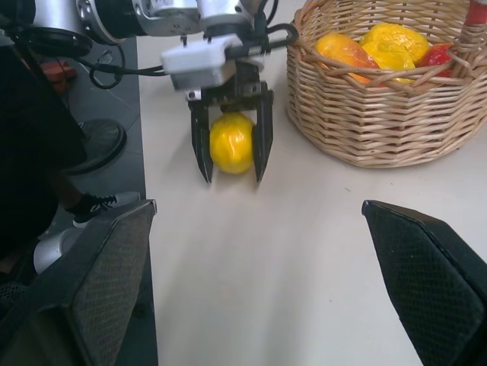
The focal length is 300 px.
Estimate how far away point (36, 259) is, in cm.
50.3
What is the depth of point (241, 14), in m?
0.232
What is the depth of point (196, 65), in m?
0.207
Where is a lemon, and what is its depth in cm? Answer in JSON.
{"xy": [232, 142], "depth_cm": 27.0}
